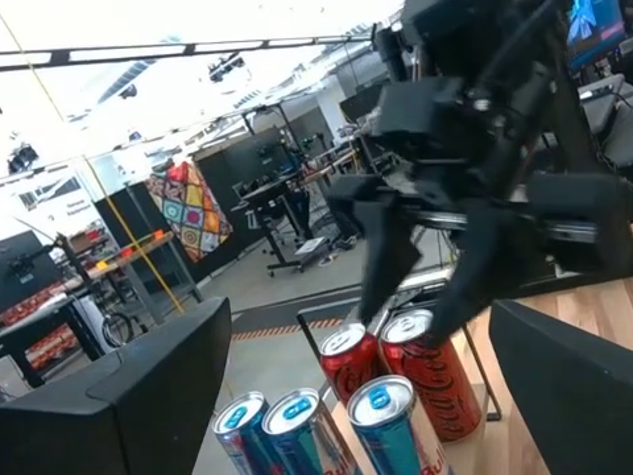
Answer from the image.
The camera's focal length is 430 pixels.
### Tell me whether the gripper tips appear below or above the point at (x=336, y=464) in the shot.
above

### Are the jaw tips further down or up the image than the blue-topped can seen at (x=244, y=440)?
up

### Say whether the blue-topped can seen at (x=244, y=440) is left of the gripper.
yes

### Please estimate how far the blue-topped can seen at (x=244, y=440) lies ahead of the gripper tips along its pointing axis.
18.5 centimeters

